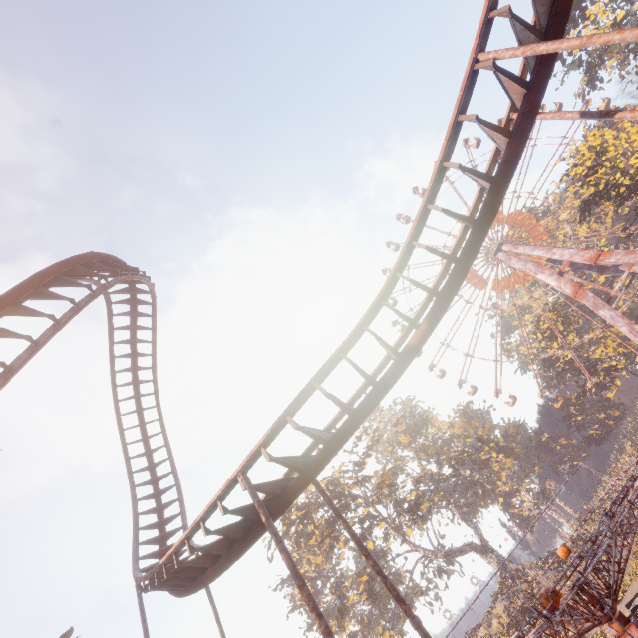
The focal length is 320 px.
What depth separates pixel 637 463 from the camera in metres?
10.5

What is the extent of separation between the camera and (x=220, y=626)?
35.9 ft

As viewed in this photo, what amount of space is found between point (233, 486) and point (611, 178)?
125 feet

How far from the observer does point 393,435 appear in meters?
44.9

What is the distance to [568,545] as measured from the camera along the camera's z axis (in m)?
14.0

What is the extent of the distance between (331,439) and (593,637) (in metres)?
29.4

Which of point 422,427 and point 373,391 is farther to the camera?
point 422,427

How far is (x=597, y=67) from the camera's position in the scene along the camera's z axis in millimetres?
35156

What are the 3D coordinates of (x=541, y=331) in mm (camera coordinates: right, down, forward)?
(36013, 2014, 51562)

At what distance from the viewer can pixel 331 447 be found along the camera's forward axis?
7441mm

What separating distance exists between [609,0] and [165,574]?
51490 mm

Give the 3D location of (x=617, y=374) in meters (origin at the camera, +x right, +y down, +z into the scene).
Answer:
(42.38, 7.85, 45.28)

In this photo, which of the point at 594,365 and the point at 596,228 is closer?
the point at 594,365

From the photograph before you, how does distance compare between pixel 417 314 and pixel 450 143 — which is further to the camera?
pixel 417 314

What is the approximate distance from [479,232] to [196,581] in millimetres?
12590

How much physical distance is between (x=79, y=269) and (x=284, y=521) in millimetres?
32898

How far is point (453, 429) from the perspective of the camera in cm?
6644

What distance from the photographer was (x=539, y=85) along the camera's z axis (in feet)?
20.5

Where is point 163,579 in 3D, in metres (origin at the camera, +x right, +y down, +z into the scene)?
(-5.66, 9.52, 11.65)

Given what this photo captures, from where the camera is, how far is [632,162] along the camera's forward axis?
27.2 metres

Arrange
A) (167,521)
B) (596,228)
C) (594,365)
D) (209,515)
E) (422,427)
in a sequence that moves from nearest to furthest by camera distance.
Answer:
1. (209,515)
2. (167,521)
3. (594,365)
4. (422,427)
5. (596,228)

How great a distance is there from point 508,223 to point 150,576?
57119 millimetres

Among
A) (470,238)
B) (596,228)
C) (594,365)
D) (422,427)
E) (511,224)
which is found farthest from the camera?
(596,228)
